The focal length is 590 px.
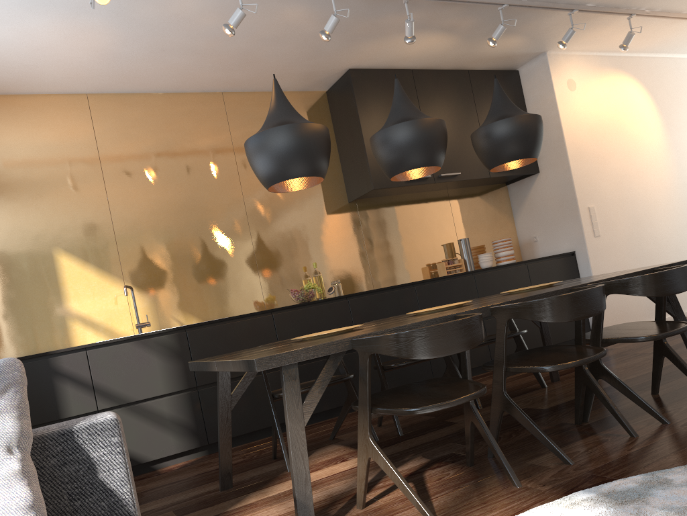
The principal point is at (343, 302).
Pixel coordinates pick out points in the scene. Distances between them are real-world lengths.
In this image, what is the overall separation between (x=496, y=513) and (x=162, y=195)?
369 centimetres

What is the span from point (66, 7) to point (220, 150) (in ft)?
5.66

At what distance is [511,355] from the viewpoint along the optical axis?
2.83m

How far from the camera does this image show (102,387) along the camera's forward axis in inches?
147

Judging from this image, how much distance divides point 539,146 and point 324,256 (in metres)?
2.38

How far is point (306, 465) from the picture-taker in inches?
84.1

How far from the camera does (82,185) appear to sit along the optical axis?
4.46 metres

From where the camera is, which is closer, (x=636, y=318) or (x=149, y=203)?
(x=149, y=203)

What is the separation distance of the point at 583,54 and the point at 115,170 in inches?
179

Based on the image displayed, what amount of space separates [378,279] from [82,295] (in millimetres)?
2540

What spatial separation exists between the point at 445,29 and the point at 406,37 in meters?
0.73

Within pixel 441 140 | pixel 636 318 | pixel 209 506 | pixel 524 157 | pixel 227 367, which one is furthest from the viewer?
pixel 636 318

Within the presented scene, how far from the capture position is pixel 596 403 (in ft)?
10.7

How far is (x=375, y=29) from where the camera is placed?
4.45 m

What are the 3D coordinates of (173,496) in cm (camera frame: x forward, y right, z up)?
(312, -89, -102)

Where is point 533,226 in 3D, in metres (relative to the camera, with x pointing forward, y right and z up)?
(6.14, 1.96, 0.78)

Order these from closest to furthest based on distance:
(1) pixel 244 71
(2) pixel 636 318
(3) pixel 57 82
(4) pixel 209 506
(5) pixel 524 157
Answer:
(4) pixel 209 506 < (5) pixel 524 157 < (3) pixel 57 82 < (1) pixel 244 71 < (2) pixel 636 318

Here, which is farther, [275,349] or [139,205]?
[139,205]

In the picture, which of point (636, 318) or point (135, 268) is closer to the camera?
point (135, 268)

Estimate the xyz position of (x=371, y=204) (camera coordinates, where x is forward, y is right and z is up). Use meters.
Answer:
(5.58, 0.26, 0.92)

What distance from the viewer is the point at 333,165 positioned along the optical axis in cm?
544

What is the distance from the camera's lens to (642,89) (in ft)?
20.4

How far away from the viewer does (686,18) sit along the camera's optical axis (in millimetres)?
5436
